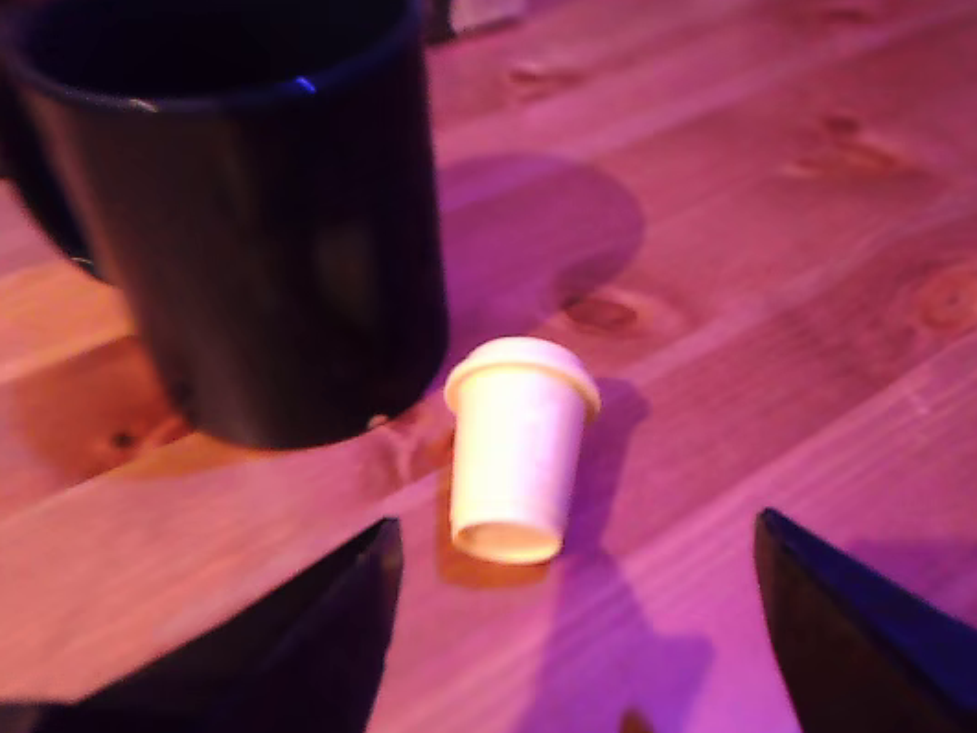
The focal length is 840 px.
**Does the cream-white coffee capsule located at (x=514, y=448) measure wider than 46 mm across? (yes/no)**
No

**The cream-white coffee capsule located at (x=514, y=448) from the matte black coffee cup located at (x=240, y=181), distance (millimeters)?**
76

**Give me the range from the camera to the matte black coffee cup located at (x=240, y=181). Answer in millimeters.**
157

